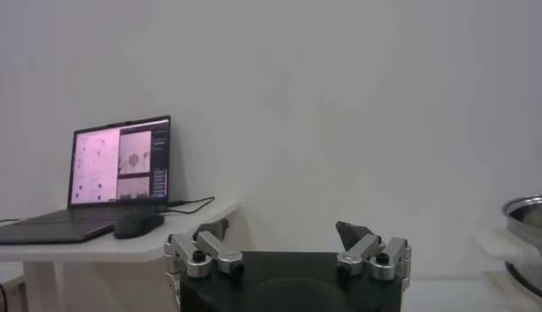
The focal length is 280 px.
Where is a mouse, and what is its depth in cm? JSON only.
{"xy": [138, 223], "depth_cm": 51.4}
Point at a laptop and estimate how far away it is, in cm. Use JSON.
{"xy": [119, 172], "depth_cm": 80.4}
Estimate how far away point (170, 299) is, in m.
0.81
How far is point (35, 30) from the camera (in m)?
0.94
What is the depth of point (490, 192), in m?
0.58
